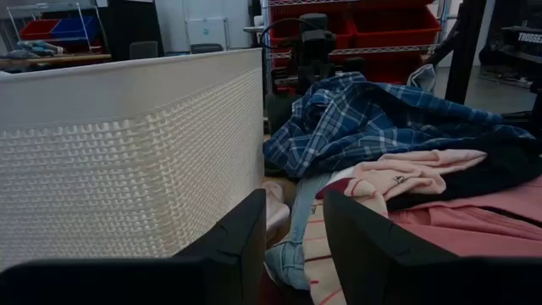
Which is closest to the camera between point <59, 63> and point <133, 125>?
Weighing point <59, 63> against point <133, 125> for camera distance, the nearer is point <133, 125>.
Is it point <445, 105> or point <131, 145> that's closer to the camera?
Weighing point <445, 105> against point <131, 145> for camera distance, the nearer is point <131, 145>.
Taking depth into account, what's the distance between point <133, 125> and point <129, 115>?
The straight-line distance between point <133, 125> and point <129, 115> is 0.5 centimetres.
